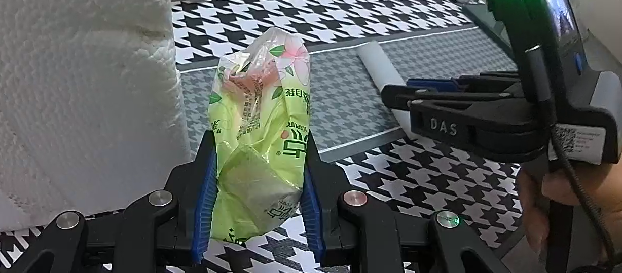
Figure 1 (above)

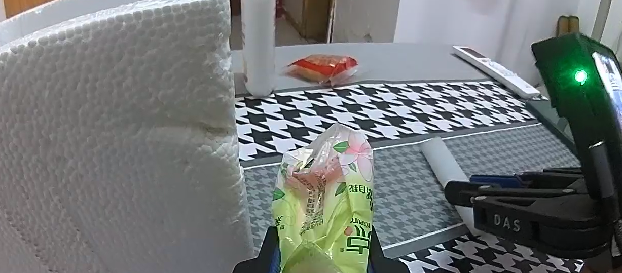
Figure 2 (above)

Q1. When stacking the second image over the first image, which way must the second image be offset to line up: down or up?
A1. up

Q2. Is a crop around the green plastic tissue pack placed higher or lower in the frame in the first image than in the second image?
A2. higher

